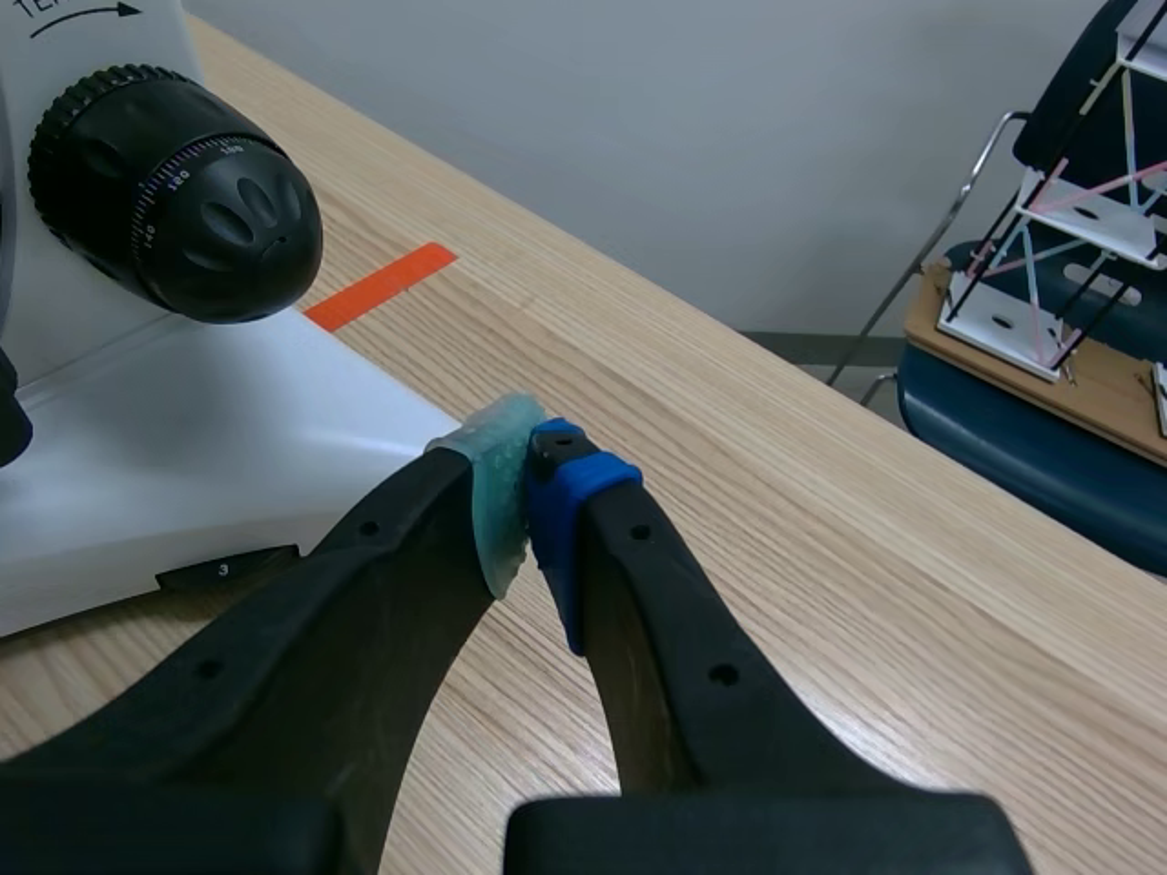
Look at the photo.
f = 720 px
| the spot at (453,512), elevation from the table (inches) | 6.2 |
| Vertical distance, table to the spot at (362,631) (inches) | 6.6 |
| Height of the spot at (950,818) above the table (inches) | 8.0 |
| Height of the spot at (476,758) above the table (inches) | 0.0 |
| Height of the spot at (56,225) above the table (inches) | 4.9 |
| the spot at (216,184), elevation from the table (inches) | 5.6 |
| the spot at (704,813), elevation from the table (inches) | 7.9 |
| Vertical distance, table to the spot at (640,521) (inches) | 6.7 |
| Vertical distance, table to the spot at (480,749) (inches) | 0.0 |
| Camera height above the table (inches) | 9.7 |
